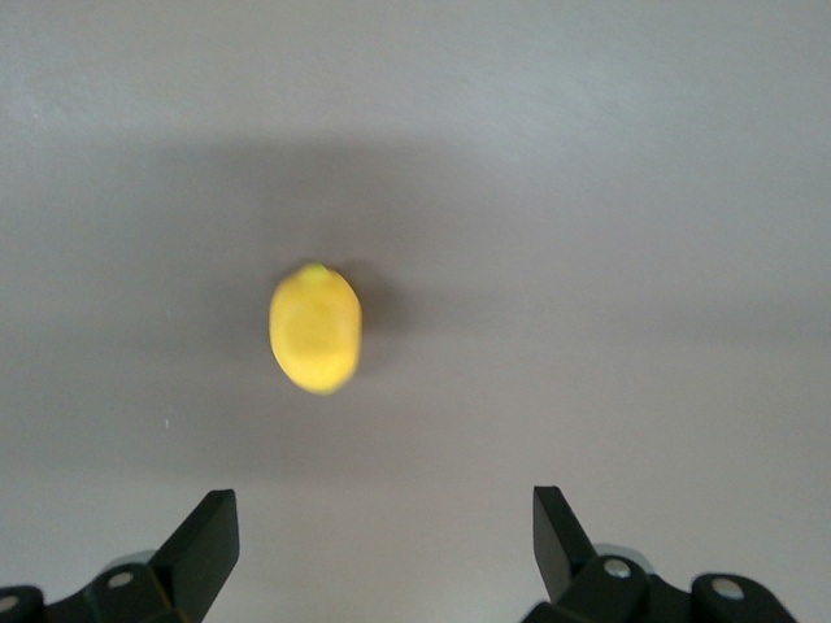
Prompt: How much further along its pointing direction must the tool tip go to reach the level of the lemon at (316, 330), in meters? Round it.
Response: The lemon at (316, 330) is 0.18 meters ahead.

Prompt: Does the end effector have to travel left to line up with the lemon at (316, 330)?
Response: yes

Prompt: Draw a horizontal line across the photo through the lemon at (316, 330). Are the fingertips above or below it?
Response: In the photo, the fingertips are below the lemon at (316, 330).

